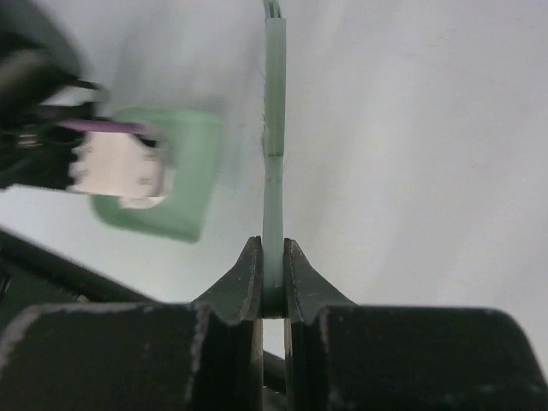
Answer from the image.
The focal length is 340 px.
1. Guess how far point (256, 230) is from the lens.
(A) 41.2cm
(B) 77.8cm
(A)
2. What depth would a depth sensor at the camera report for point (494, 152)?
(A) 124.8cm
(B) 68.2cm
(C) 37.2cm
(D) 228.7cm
(C)
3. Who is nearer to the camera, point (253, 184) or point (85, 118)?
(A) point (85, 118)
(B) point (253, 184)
(A)
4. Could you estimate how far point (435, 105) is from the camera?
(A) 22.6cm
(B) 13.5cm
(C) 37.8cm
(C)
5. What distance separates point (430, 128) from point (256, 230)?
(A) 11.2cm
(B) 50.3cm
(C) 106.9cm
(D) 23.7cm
(D)
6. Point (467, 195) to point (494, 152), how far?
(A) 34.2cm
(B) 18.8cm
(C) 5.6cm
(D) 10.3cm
(C)
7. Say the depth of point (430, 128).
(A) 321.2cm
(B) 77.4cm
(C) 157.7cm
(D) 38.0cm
(D)
